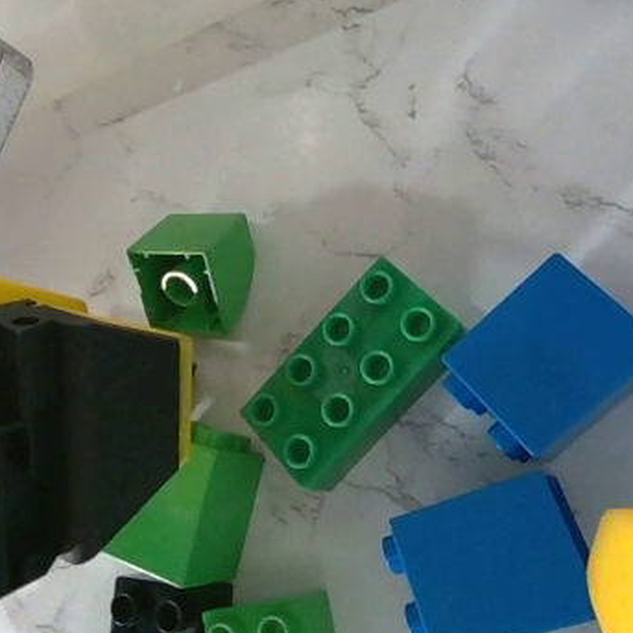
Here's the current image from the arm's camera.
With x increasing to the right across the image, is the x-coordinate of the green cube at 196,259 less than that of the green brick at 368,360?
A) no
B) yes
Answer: B)
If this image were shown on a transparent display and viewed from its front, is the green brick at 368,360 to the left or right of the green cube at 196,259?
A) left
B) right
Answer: B)
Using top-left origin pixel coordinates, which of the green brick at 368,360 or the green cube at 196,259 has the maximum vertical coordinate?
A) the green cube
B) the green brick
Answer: B)
